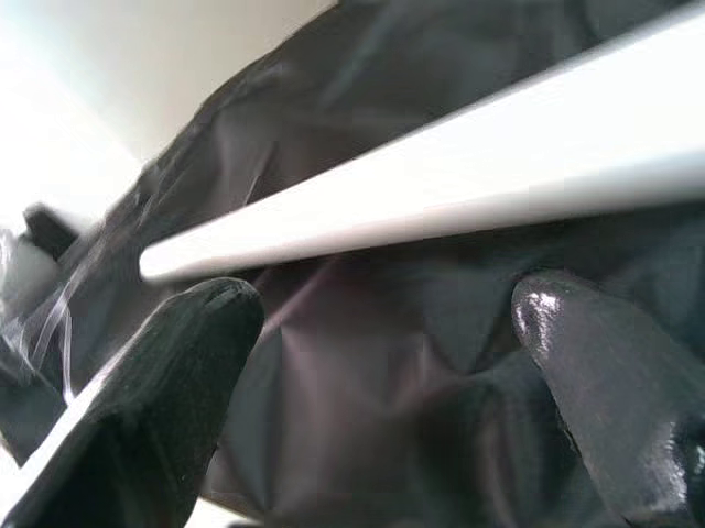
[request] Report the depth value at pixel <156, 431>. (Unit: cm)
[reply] 6.1 cm
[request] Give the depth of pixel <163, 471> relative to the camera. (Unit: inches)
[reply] 2.5 in
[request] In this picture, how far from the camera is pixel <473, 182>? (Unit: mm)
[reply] 105 mm
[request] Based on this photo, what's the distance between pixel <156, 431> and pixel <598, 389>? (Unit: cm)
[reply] 6.9 cm
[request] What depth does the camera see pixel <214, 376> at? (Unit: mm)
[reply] 78 mm
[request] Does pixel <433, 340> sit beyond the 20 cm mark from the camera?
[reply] no
